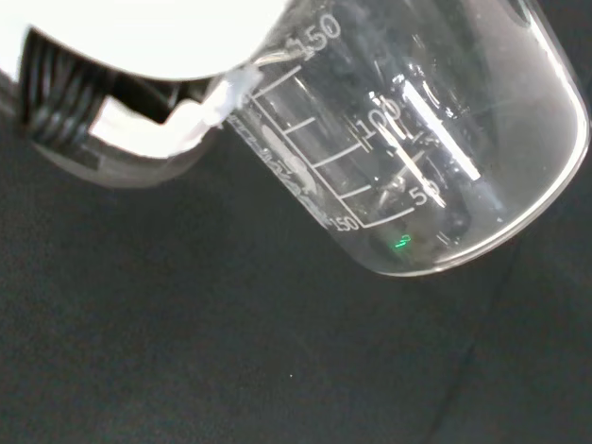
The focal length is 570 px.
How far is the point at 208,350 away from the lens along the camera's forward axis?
0.271 meters

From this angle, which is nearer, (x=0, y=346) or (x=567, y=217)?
(x=0, y=346)

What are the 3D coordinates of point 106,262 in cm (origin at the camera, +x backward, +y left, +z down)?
(-24.9, 8.1, 1.7)

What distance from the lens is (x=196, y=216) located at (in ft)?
0.870

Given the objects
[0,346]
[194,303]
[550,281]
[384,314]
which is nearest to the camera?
[0,346]

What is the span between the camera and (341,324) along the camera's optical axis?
0.301 meters

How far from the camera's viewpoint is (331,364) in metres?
0.300

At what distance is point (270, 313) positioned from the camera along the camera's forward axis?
284 mm

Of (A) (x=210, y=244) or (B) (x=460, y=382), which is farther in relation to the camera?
(B) (x=460, y=382)

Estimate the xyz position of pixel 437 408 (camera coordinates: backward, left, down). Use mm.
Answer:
(-331, -81, 107)

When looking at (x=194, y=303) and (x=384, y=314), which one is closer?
(x=194, y=303)

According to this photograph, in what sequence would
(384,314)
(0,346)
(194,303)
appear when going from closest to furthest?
(0,346) < (194,303) < (384,314)

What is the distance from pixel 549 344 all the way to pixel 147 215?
26.4 centimetres

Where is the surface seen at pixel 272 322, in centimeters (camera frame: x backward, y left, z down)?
(-28.4, 1.2, 5.0)

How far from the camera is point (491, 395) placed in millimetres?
348

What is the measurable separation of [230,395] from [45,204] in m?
0.121

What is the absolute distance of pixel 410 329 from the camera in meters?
0.320

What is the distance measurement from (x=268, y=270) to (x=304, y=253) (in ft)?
0.068

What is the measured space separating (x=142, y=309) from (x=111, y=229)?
0.125ft

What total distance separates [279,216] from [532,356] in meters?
0.193

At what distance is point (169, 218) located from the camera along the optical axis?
26.0 cm

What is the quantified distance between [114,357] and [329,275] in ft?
0.361

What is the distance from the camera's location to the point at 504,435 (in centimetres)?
35.4
